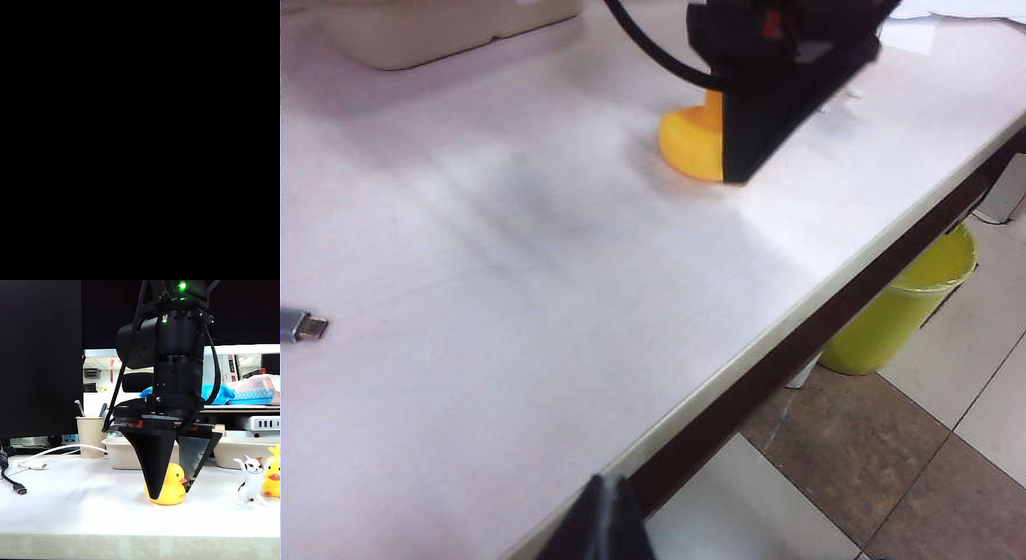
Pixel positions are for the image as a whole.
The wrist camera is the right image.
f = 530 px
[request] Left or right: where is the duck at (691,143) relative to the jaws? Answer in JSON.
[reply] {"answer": "right"}
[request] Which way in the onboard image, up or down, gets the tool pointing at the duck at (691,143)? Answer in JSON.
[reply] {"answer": "up"}
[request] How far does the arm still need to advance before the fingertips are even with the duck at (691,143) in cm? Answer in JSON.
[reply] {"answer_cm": 17.9}
